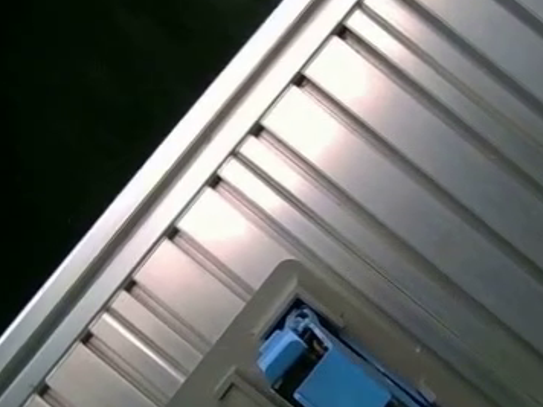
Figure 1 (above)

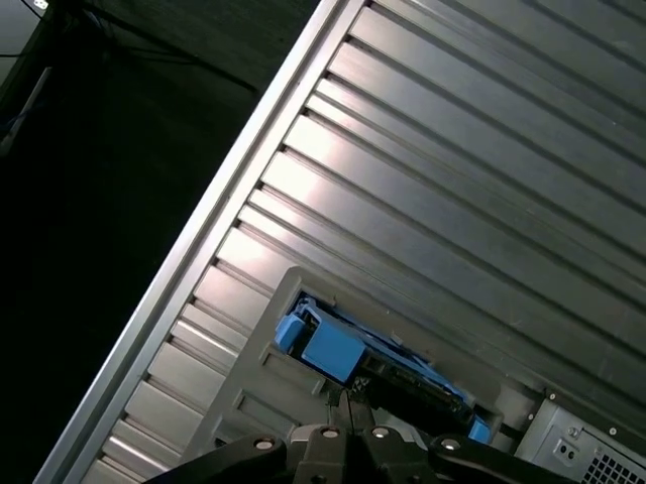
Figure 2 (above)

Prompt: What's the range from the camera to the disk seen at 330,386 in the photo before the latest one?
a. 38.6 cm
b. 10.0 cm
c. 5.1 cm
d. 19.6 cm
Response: d

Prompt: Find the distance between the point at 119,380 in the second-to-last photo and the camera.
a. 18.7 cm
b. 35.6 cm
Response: b

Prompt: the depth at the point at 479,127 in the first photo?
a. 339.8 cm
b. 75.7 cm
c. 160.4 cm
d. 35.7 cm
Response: d

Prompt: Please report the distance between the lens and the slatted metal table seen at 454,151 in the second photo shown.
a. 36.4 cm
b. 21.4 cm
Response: a

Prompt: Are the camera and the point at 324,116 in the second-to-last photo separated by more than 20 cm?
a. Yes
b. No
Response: a

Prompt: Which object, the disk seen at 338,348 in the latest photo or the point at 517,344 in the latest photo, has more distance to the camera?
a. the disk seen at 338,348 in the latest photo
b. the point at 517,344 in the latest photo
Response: b

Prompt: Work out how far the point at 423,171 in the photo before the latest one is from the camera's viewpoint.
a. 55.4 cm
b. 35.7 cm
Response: b

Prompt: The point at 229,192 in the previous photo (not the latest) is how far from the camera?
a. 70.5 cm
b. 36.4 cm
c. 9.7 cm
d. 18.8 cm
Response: b

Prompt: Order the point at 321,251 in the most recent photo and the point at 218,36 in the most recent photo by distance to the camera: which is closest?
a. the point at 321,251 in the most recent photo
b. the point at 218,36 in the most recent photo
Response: a

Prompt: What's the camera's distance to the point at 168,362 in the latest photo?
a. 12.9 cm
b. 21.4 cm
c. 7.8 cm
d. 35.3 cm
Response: d

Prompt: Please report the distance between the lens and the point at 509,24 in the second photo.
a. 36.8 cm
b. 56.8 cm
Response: a

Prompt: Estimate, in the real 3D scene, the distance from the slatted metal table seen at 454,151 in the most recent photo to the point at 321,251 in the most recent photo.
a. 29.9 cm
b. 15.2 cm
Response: b

